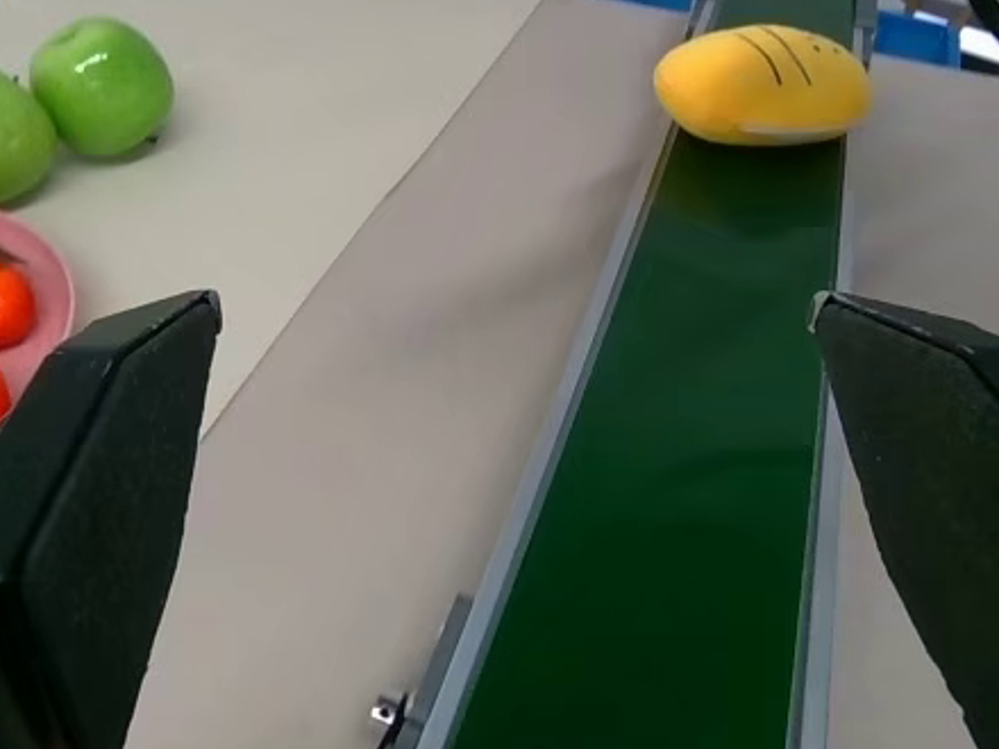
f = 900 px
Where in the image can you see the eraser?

I can't see the eraser here.

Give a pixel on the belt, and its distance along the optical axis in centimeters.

<689, 493>, 26.9 centimeters

